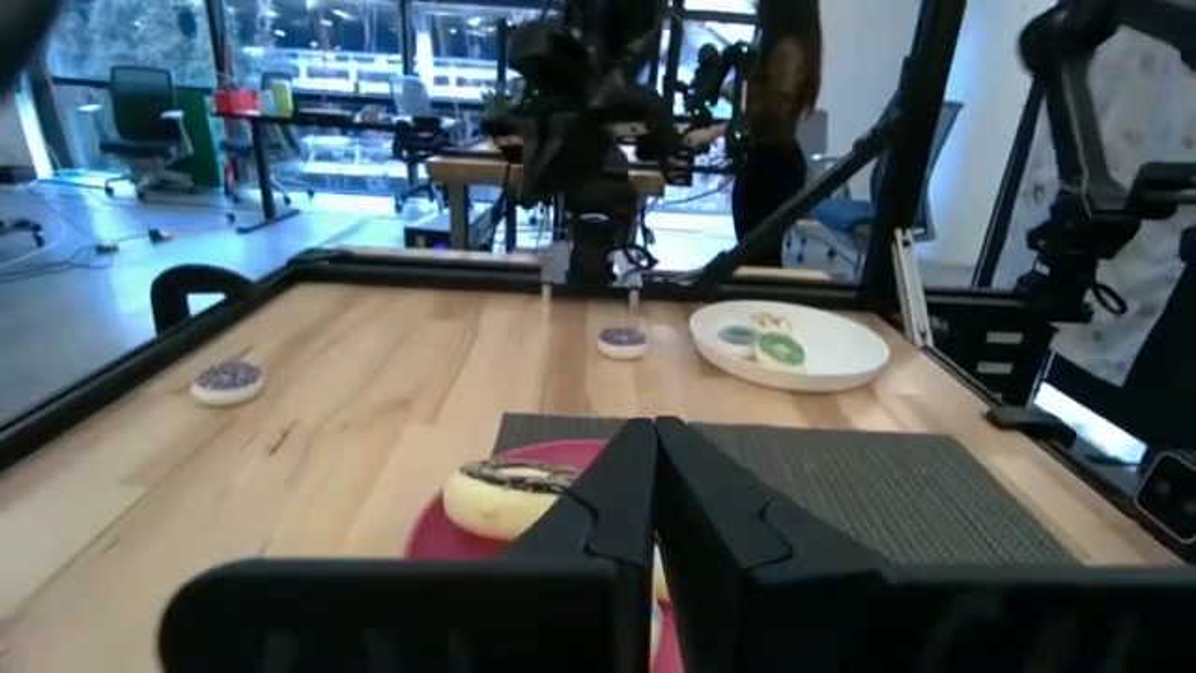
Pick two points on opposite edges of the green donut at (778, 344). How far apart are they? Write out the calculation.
True size ≈ 4.7 cm
Opposite edges: (758, 337), (802, 358)
Size in pixels = √((802 − 758)² + (358 − 337)²) = 49 px
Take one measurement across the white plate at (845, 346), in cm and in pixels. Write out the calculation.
True size ≈ 18.5 cm
Opposite edges: (692, 331), (885, 363)
Size in pixels = √((885 − 692)² + (363 − 331)²) = 196 px
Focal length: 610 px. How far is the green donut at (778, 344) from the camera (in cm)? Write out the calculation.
Distance = focal length × true size ÷ size in pixels = 610 × 4.7 ÷ 49 = 58.5 cm
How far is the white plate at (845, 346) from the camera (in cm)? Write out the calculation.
Distance = focal length × true size ÷ size in pixels = 610 × 18.5 ÷ 196 = 57.6 cm
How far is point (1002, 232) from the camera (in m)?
3.48
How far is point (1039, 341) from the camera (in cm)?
79.8
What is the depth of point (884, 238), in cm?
75.8
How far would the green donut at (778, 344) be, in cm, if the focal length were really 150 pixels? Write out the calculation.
Distance = focal length × true size ÷ size in pixels = 150 × 4.7 ÷ 49 = 14.4 cm
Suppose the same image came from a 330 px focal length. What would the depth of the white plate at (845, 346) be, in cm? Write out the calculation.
Distance = focal length × true size ÷ size in pixels = 330 × 18.5 ÷ 196 = 31.1 cm
